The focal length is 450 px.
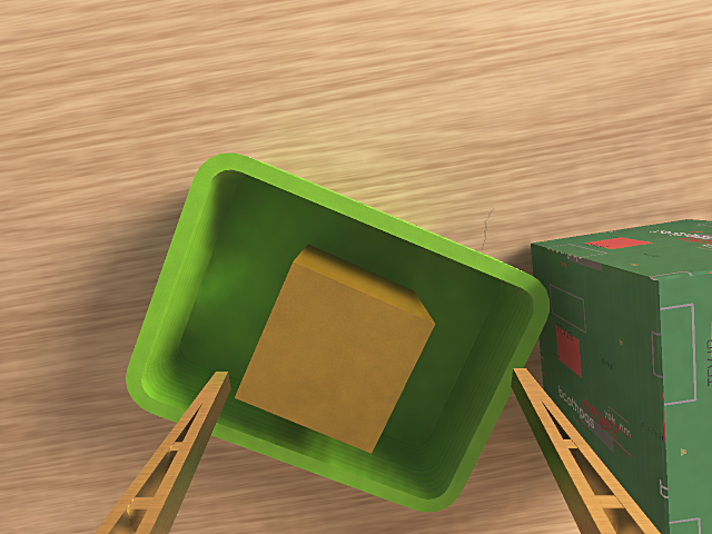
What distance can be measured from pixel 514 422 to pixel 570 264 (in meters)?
0.099

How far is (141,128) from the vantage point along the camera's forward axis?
0.691ft

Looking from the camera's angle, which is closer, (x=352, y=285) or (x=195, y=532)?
(x=352, y=285)

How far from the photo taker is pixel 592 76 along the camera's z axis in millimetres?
209

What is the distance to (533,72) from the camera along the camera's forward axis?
0.683 feet

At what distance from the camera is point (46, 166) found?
0.698 ft

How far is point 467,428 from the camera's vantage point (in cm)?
19.6

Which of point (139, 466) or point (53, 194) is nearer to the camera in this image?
point (53, 194)

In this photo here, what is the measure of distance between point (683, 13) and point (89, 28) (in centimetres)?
26.9

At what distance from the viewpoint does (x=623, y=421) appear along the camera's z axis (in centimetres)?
15.9

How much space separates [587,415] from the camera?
0.612ft

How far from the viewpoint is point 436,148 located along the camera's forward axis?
0.213 meters

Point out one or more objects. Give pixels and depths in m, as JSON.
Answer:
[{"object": "cube", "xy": [336, 349], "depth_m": 0.167}, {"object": "tray", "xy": [243, 285], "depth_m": 0.220}, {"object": "box", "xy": [636, 359], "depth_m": 0.145}]

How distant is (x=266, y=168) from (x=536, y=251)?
5.17 inches

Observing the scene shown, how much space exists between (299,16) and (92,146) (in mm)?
114

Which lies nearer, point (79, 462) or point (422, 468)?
point (422, 468)

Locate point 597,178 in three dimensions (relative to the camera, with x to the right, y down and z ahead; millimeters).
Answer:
(116, -43, 216)

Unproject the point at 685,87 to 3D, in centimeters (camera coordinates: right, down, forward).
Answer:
(15.4, -8.4, 21.0)
